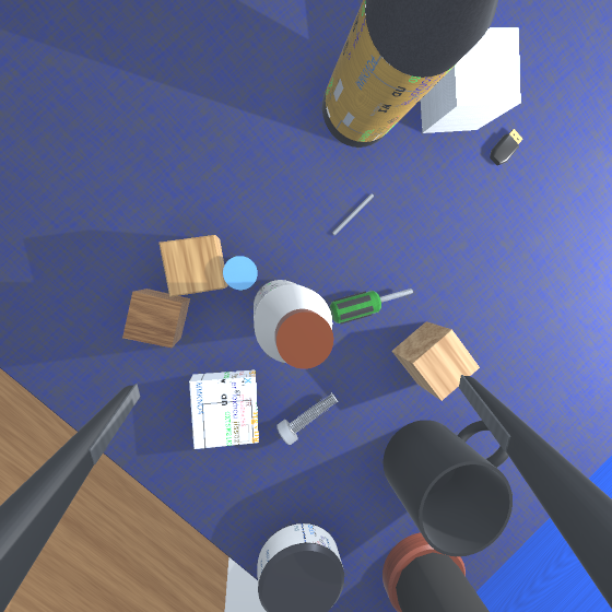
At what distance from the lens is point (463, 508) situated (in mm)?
345

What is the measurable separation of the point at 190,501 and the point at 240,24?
0.444m

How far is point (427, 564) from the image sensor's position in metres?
0.356

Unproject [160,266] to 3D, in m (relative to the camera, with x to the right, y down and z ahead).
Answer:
(-0.132, -0.036, 0.315)

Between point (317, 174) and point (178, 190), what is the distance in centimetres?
12.8

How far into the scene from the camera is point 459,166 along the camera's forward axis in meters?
0.348

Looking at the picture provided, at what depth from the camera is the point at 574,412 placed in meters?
0.402

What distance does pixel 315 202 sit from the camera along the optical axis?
0.330 metres

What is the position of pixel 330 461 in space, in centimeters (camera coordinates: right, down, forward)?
(2.6, 16.2, 36.1)

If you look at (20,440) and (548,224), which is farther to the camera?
(20,440)

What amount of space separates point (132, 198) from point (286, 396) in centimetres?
23.1

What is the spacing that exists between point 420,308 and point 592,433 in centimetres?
27.0

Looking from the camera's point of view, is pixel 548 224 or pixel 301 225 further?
pixel 548 224

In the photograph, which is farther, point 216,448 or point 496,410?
point 216,448

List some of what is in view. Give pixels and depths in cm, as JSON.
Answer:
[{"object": "screwdriver", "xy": [361, 305], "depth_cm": 32.4}, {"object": "bolt", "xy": [299, 422], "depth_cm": 33.6}, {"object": "cylinder", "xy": [239, 272], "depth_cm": 27.8}, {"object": "box", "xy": [224, 409], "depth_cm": 31.5}, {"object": "bottle", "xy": [297, 329], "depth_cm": 17.8}, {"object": "block", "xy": [155, 317], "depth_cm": 28.2}]

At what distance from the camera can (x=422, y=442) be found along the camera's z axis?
0.335 meters

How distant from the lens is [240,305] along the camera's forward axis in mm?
330

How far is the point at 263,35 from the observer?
30.7 centimetres
